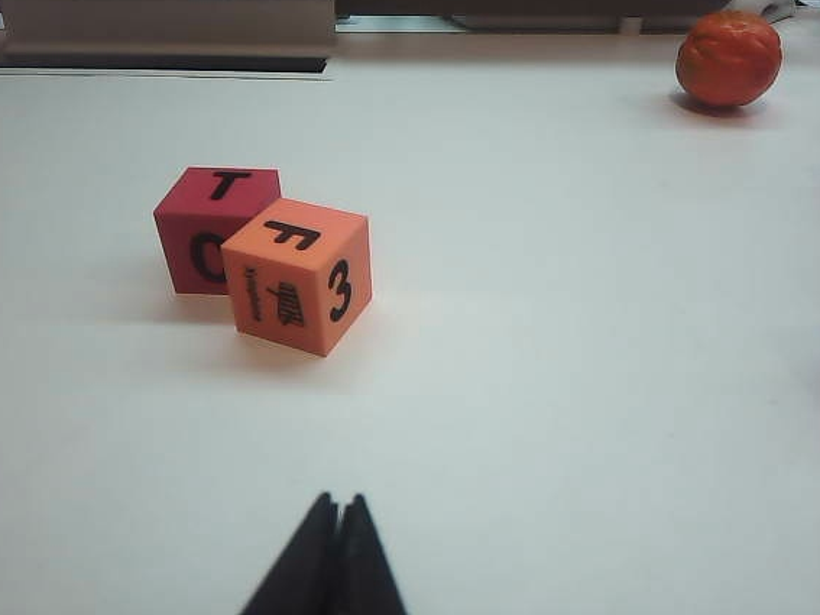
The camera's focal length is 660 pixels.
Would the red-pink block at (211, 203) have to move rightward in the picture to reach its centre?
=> yes
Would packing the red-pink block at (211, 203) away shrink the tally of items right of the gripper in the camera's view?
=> no
